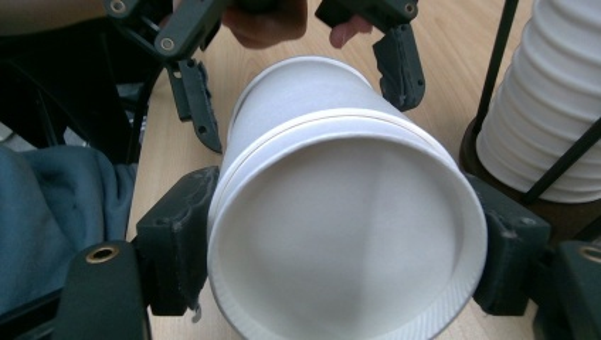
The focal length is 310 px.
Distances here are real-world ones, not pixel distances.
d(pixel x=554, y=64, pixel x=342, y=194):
15 centimetres
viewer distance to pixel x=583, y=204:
19 centimetres
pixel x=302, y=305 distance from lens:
8 centimetres
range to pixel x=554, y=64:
15 centimetres
